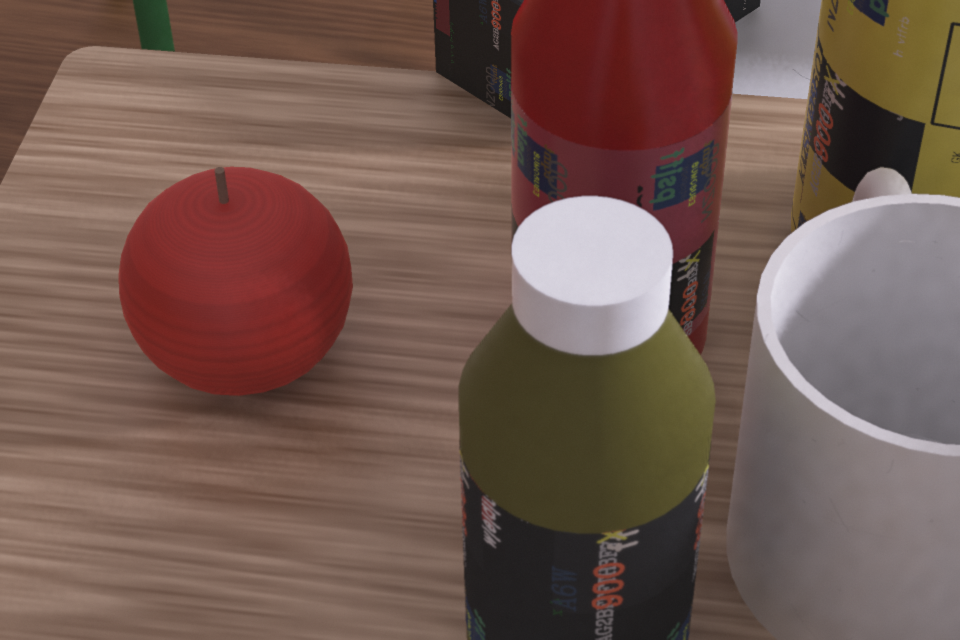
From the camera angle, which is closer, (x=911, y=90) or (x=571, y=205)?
(x=571, y=205)

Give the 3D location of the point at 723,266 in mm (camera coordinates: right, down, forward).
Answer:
(70, -15, 521)

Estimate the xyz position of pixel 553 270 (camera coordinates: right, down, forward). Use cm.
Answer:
(1.4, -0.9, 33.2)

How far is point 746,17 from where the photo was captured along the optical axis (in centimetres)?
60.7

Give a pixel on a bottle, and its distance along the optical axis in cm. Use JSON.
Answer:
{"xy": [584, 438], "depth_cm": 34.3}

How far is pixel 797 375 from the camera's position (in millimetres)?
377

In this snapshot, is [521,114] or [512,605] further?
[521,114]

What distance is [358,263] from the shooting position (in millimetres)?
524

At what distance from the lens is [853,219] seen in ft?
1.36

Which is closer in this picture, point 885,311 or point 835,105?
point 885,311

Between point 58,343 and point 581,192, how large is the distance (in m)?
0.16

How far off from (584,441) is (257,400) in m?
0.16

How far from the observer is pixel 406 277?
519 mm

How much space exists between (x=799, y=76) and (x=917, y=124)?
0.449 feet

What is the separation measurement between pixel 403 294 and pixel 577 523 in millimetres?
173

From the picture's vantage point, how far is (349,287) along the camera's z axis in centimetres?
47.5

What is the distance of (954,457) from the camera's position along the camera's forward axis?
0.36m

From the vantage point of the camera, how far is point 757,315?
15.35 inches
